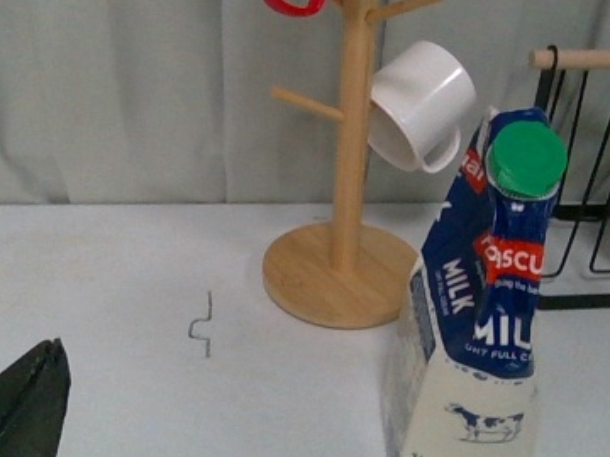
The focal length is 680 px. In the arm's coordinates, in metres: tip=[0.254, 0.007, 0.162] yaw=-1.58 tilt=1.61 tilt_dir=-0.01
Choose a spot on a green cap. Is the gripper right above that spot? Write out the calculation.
Green cap: pixel (529, 159)
Going straight down, the gripper lands: below the image
Offset right in the image ≈ 0.095 m
Offset up in the image ≈ 0.167 m
Image right, in the arm's axes = (cos(yaw), sin(yaw)) = (cos(-1.58), sin(-1.58)) = (-0.009, -1.000)
Image up, in the arm's axes = (-sin(yaw), cos(yaw)) = (1.000, -0.009)
Move = offset right × image right + offset up × image up = 0.095 × (-0.009, -1.000) + 0.167 × (1.000, -0.009) = (0.166, -0.097) m
Goal = tip + move = (0.254, 0.007) + (0.166, -0.097) = (0.420, -0.090) m
Length of the move = √(0.166² + (-0.097)²) = 0.192 m
Lined up (within 0.02 m)? 0.192 ≥ 0.02, so no
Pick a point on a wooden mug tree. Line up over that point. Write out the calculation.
Wooden mug tree: pixel (336, 275)
Going straight down, the gripper lands: below the image
Offset right in the image ≈ 0.045 m
Offset up in the image ≈ 0.348 m
Image right, in the arm's axes = (cos(yaw), sin(yaw)) = (cos(-1.58), sin(-1.58)) = (-0.009, -1.000)
Image up, in the arm's axes = (-sin(yaw), cos(yaw)) = (1.000, -0.009)
Move = offset right × image right + offset up × image up = 0.045 × (-0.009, -1.000) + 0.348 × (1.000, -0.009) = (0.348, -0.048) m
Goal = tip + move = (0.254, 0.007) + (0.348, -0.048) = (0.602, -0.041) m
Length of the move = √(0.348² + (-0.048)²) = 0.351 m
Lined up to begin with (within 0.02 m)? 0.351 ≥ 0.02, so no
